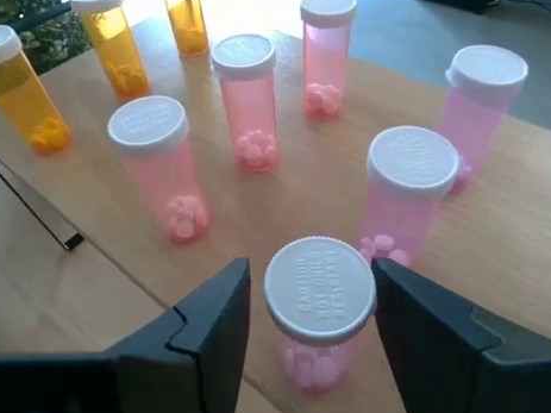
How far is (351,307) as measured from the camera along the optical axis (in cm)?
8.6

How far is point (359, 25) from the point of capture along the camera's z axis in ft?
7.299

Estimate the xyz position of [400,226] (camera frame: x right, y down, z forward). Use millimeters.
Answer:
(41, 7, 127)

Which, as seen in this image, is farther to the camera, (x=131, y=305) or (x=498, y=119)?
(x=131, y=305)

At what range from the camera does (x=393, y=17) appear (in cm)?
226.1

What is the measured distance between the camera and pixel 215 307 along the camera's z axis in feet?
0.243

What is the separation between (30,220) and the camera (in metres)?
0.378

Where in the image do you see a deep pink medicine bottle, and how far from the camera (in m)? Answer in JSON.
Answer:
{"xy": [317, 312], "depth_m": 0.086}

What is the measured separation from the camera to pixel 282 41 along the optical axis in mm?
273

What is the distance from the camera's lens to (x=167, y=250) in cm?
17.2

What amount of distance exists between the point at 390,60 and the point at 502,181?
2.026 metres

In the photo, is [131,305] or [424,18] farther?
[424,18]

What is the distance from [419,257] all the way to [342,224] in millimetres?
36

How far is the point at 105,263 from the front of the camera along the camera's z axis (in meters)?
0.344

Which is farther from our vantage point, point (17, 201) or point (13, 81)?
point (17, 201)

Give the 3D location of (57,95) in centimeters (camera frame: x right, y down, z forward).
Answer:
(-14.1, -7.1, 24.9)

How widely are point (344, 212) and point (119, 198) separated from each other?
0.111m

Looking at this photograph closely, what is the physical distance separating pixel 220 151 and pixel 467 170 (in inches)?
4.83
